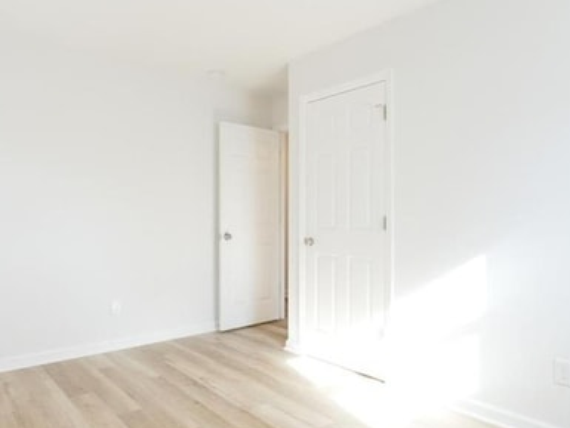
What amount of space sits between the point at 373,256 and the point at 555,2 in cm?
177

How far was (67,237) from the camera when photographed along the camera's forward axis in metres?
3.44

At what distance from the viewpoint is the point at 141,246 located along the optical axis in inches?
152

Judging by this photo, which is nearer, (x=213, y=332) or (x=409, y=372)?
(x=409, y=372)

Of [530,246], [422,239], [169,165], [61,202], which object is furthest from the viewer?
[169,165]

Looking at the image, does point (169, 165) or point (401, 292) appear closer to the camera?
point (401, 292)

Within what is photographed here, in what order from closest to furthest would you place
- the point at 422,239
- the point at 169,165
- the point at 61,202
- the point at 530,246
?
1. the point at 530,246
2. the point at 422,239
3. the point at 61,202
4. the point at 169,165

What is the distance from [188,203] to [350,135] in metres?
1.74

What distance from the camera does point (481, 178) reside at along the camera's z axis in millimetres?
2526

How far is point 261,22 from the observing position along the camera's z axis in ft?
9.89

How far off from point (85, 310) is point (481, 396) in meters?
2.95

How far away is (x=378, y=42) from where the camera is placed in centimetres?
306

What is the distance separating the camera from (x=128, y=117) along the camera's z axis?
3752mm

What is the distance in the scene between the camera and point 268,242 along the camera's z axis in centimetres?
466

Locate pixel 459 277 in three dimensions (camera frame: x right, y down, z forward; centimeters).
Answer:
(103, 38, 261)

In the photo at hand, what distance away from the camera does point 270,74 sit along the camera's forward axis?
412 centimetres

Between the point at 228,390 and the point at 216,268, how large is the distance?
65.7 inches

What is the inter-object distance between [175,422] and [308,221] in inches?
72.0

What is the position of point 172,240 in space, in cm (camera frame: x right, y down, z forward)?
(-106, 25, 404)

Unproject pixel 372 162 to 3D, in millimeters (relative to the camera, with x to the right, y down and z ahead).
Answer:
(613, -366, 3113)

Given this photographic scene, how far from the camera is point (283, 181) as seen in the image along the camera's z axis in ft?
15.9

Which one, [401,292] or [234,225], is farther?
[234,225]

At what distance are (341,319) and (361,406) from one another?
30.9 inches
